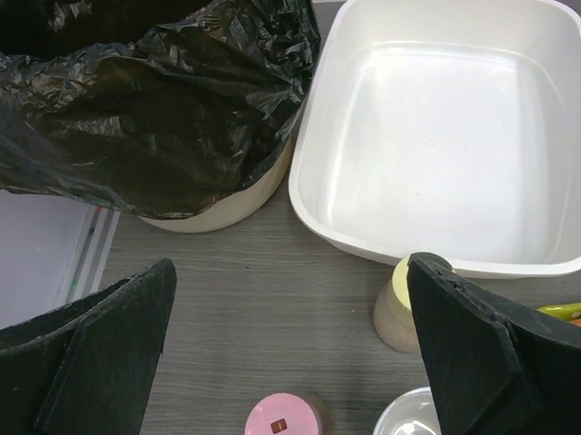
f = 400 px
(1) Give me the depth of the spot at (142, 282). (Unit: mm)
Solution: 118
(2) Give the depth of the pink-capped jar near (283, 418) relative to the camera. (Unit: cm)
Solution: 24.6
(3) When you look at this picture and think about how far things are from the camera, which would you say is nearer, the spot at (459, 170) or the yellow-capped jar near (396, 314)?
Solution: yellow-capped jar near (396, 314)
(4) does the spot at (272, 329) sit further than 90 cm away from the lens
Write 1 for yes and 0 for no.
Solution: 0
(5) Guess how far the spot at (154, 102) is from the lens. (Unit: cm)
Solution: 24.1
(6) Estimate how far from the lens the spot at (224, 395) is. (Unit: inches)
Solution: 14.1
